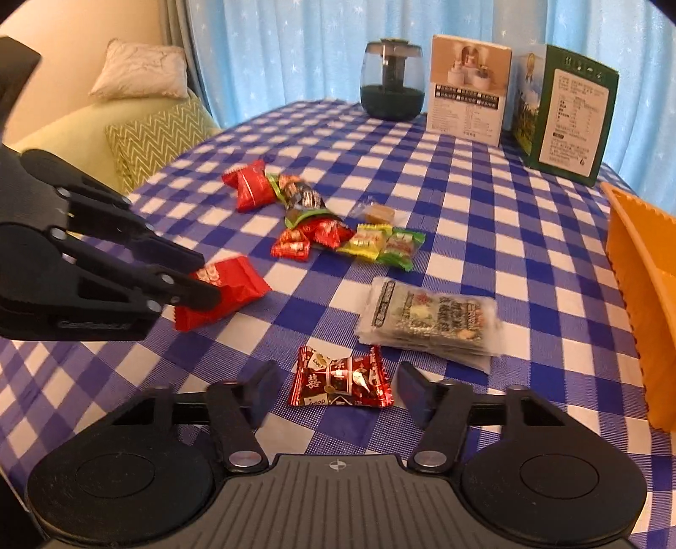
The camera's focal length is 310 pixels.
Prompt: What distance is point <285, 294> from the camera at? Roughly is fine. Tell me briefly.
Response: Roughly 9 inches from the viewpoint.

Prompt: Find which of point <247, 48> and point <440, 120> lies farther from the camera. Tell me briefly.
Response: Point <247, 48> is more distant.

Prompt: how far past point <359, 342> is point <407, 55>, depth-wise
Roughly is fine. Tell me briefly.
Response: Estimated 10 inches.

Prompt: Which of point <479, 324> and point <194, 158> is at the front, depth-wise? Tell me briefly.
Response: Point <479, 324> sits closer.

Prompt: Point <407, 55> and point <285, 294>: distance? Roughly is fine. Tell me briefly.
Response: Somewhere around 21 inches.

